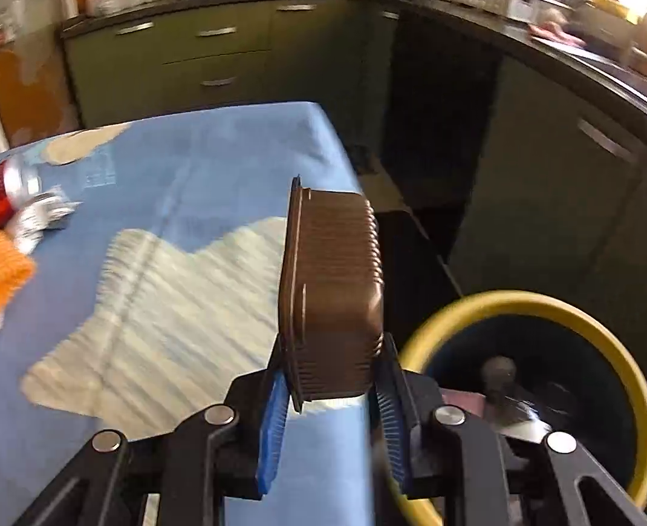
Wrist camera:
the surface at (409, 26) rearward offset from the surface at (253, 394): 92 cm
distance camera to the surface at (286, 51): 134 cm
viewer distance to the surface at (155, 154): 34 cm
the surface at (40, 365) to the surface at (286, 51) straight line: 149 cm
